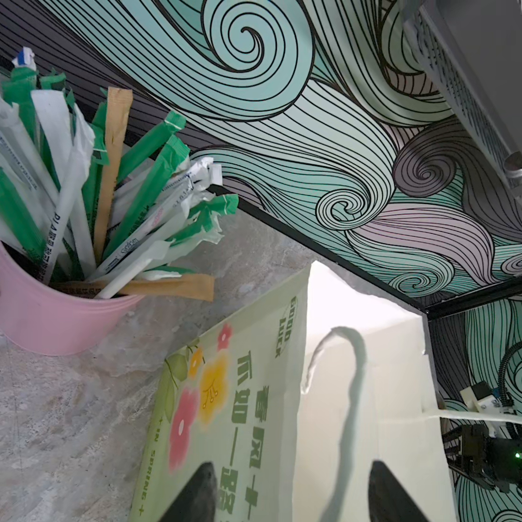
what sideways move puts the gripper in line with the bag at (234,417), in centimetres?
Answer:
Left: 3.7 centimetres
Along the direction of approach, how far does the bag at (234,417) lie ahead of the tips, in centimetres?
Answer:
8.4 centimetres
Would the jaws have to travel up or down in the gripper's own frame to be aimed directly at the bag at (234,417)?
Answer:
Down
